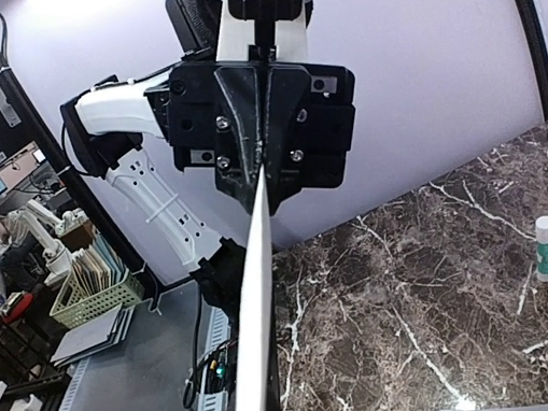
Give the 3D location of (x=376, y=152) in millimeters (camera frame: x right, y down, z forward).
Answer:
(204, -106, 712)

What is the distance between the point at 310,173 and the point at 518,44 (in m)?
0.73

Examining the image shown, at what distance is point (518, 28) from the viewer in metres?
0.61

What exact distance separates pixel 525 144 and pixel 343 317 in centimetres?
50.6

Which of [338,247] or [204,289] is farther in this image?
[338,247]

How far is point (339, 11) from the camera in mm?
596

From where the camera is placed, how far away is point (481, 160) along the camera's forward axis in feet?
2.14

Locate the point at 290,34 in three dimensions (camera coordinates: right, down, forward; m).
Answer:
(0.009, -0.085, 0.170)

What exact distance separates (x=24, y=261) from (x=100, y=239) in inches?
100.67

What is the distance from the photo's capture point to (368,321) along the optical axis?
1.591 feet

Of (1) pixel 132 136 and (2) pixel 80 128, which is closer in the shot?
(2) pixel 80 128

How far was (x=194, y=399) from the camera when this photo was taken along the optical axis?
1.554 feet

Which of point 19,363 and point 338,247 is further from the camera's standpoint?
point 19,363

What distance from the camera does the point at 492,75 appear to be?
0.65m

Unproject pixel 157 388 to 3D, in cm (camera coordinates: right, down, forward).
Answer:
(-19.3, 31.0, 54.7)

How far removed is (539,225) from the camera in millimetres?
349

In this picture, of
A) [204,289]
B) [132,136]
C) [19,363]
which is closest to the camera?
[132,136]

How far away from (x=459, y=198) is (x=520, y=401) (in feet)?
1.28

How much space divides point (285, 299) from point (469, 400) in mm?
352

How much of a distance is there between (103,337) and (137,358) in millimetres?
120

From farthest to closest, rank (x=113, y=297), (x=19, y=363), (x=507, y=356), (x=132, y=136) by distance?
1. (x=19, y=363)
2. (x=113, y=297)
3. (x=132, y=136)
4. (x=507, y=356)

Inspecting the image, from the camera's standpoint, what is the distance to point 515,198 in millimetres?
522

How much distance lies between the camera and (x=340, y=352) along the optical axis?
18.17 inches
